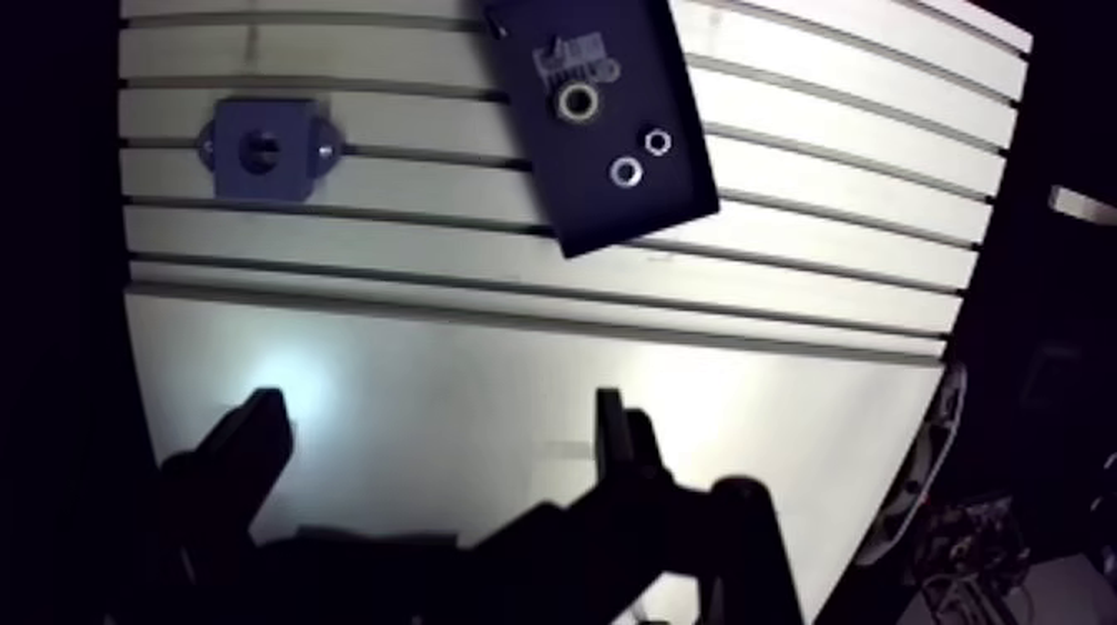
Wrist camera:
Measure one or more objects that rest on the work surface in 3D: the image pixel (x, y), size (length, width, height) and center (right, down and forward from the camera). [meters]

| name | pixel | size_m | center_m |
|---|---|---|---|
| blue mounting block | [270, 150] | [0.118, 0.073, 0.027] | [-0.220, -0.124, 0.430] |

